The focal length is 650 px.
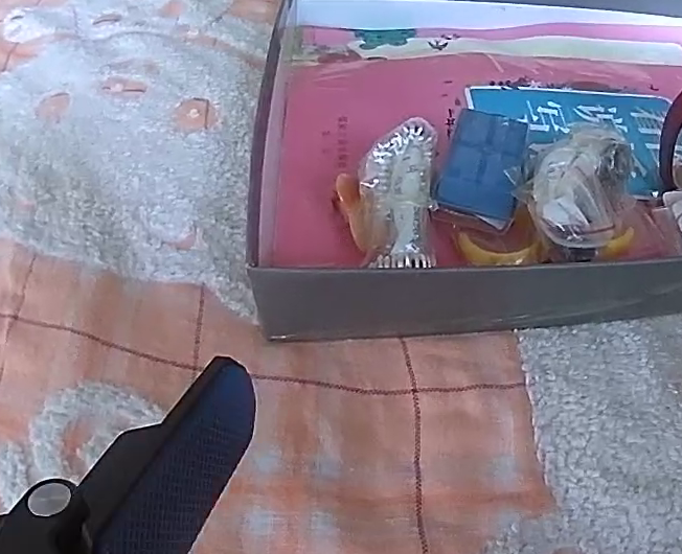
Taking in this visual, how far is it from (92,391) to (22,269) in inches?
2.79

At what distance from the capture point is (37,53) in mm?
363

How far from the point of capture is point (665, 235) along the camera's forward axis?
242 mm

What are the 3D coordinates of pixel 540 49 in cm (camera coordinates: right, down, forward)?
(11.7, -13.7, 35.7)

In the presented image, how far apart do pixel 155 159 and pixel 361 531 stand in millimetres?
196

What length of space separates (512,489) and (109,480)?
0.15 metres

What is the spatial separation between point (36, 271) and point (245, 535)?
0.14 metres

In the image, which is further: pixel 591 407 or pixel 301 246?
pixel 301 246

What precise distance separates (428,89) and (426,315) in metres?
0.15

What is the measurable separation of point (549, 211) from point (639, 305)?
5.7 cm

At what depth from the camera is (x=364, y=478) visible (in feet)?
0.65

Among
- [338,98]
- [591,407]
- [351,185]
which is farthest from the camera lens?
[338,98]

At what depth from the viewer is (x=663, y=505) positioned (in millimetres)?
182

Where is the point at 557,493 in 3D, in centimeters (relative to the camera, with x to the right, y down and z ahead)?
(6.6, 7.2, 19.2)

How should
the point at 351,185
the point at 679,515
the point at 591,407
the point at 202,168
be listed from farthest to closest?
the point at 202,168
the point at 351,185
the point at 591,407
the point at 679,515

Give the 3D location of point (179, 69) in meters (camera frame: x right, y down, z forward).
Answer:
(-0.096, -0.112, 0.345)

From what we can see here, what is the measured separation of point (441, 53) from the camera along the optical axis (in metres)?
0.35

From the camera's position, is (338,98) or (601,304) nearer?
(601,304)

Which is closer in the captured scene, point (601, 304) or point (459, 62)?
point (601, 304)

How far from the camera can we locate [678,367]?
21.9 centimetres

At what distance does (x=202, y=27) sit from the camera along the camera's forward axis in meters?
0.37

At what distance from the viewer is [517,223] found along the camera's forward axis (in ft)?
0.81

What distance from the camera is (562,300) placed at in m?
0.22
